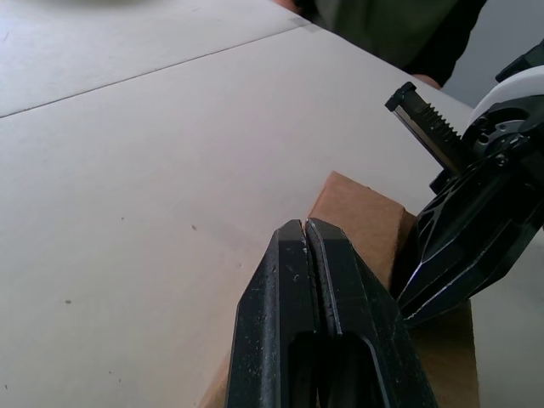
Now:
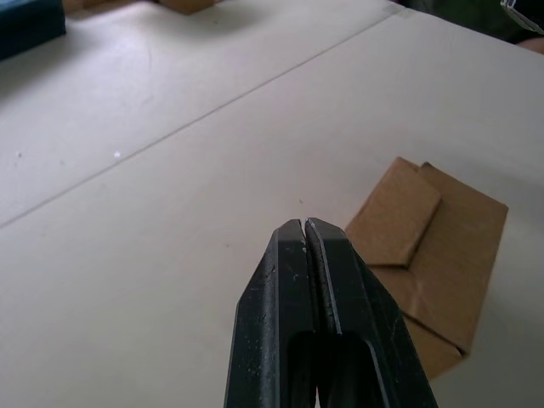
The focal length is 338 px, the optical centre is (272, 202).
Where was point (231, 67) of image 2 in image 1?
[104, 44]
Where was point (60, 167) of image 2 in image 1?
out of view
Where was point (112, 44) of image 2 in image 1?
out of view
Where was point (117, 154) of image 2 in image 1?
out of view
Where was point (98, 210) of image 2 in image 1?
out of view
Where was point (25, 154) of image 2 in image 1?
out of view
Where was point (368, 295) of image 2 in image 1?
on the gripper
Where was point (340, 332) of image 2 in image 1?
on the gripper
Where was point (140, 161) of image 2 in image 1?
out of view
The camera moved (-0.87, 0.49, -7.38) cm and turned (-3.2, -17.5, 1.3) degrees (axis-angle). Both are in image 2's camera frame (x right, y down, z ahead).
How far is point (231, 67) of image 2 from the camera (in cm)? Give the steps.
Same point in image 1: (104, 44)
Lens distortion: small
Without the rotation = (104, 44) rotated by (3.2, 17.5, -1.3) degrees = (213, 40)
Shift in y = 40 - 67 = -27 px
Pixels from centre = 40 - 202 = -162 px
Depth = (focal length * move down - pixels from centre * move ahead) / shift = (338 * 0.49 - (-162) * (-7.38)) / (-27) = (165.62 - 1195.56) / (-27) = -1029.94 / (-27) = 38.1 cm
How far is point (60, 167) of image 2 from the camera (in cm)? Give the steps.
Same point in image 1: out of view, so can't triangulate
Depth by eye ≈ 26.3 cm
